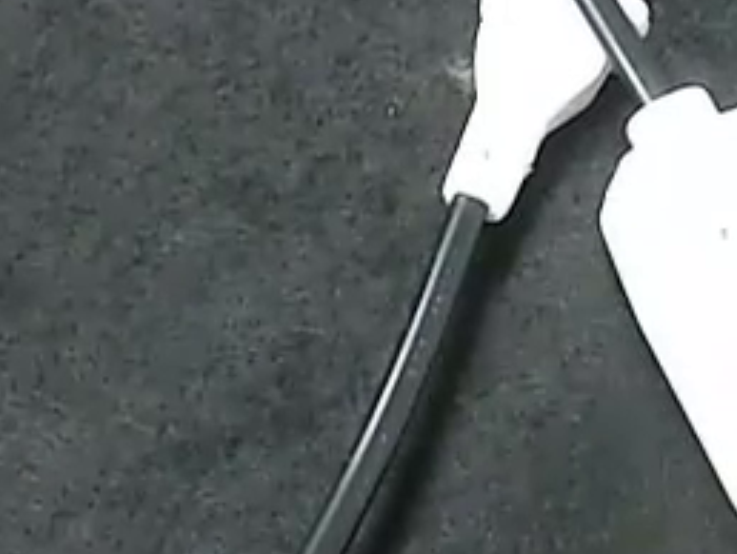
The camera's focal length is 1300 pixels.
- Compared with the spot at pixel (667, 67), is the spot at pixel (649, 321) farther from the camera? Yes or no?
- No
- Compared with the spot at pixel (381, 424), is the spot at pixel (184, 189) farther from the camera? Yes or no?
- Yes
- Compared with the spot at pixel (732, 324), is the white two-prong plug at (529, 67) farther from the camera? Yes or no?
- Yes
